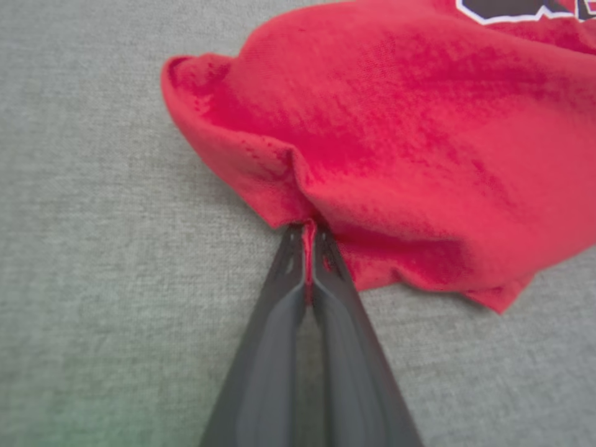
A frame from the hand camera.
Estimate the distance that separates the surface at 120,98 and the garment @ 447,155. Answer in centimetres. Just the number. 11.9
From the surface at 267,55, how far is the surface at 590,325 in centimetres? Just the number. 13.9
How far away from the viewer does the surface at 112,184 sit in centimetres? Just the number. 9.6
Estimate the distance that separates the surface at 101,420 and the surface at 410,252. Answer in centimetres. Just the number. 8.8
which is nearer, the surface at 120,98 or the garment @ 447,155 garment @ 447,155
How far apart are the surface at 374,304 and the surface at 112,184 in real space, point to point in centimetres? Just the number. 8.9
